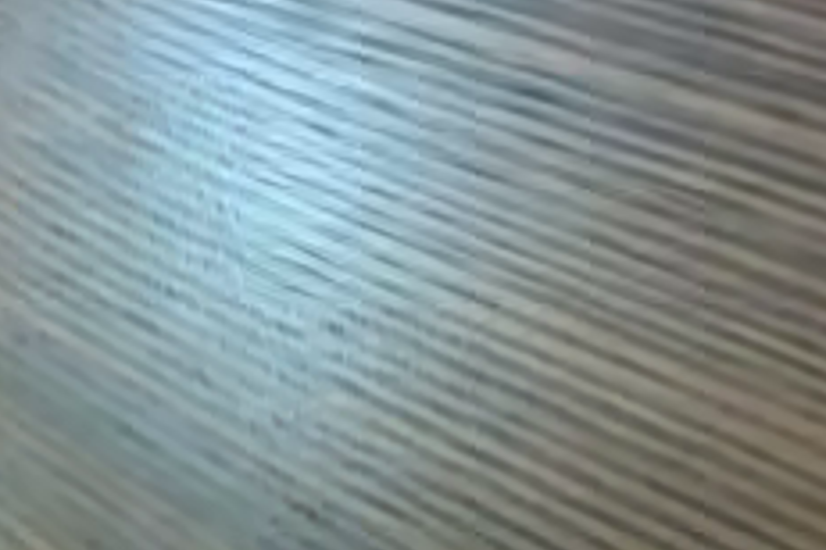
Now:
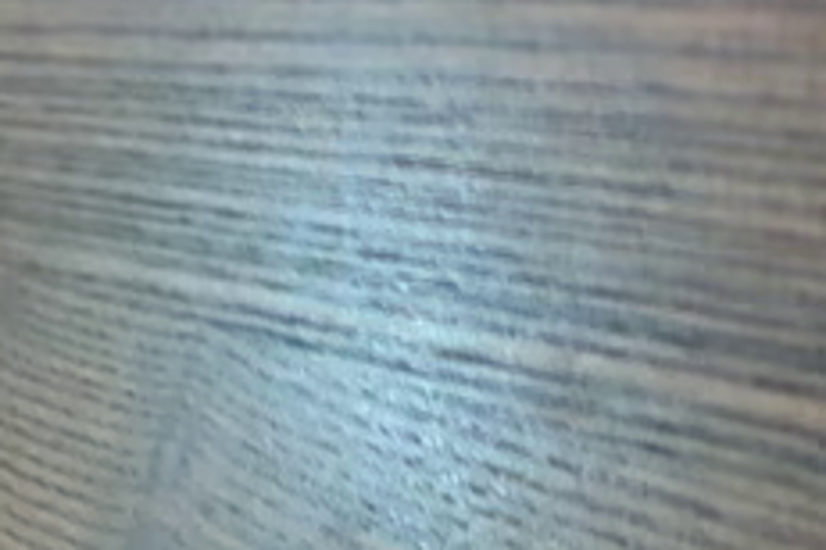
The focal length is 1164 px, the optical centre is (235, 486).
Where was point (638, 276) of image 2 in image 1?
out of view
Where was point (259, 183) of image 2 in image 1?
out of view
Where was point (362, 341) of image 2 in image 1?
out of view
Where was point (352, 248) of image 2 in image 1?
out of view
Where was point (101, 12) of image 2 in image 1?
out of view
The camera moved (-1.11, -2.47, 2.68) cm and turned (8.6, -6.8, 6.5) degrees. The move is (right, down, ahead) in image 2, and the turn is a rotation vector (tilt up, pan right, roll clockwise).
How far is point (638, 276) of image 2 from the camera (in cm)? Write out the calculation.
In image 1: out of view, so can't triangulate
Depth ≈ 9.8 cm
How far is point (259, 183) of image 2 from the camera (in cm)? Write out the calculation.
In image 1: out of view, so can't triangulate
Depth ≈ 12.2 cm
